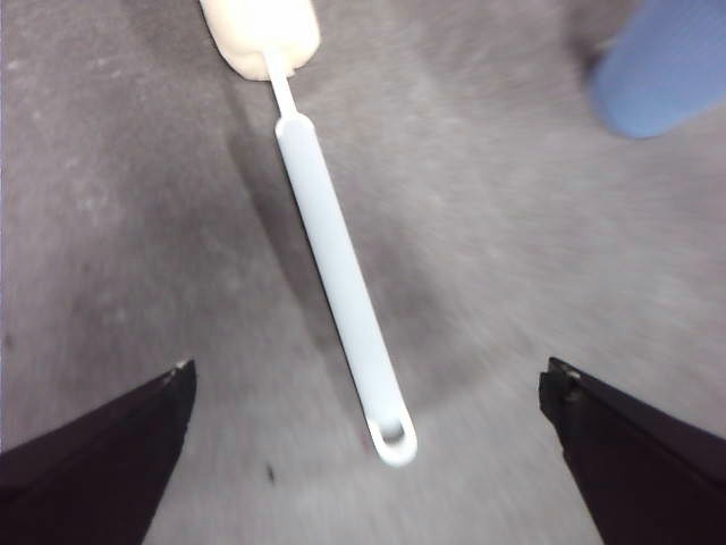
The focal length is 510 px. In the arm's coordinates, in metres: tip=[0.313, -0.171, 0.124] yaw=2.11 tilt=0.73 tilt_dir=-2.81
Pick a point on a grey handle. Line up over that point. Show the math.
Grey handle: pixel (338, 266)
Going straight down, the gripper lands at: (329, 414)
Offset right in the image ≈ 0.001 m
Offset up in the image ≈ 0.064 m
Image right, in the arm's axes = (cos(yaw), sin(yaw)) = (cos(2.11), sin(2.11)) = (-0.513, 0.858)
Image up, in the arm's axes = (-sin(yaw), cos(yaw)) = (-0.858, -0.513)
Move = offset right × image right + offset up × image up = 0.001 × (-0.513, 0.858) + 0.064 × (-0.858, -0.513) = (-0.055, -0.032) m
New position = tip + move = (0.313, -0.171) + (-0.055, -0.032) = (0.258, -0.203) m
Distance to move = √((-0.055)² + (-0.032)²) = 0.064 m
Lined up already (within 0.02 m)? 0.064 ≥ 0.02, so no
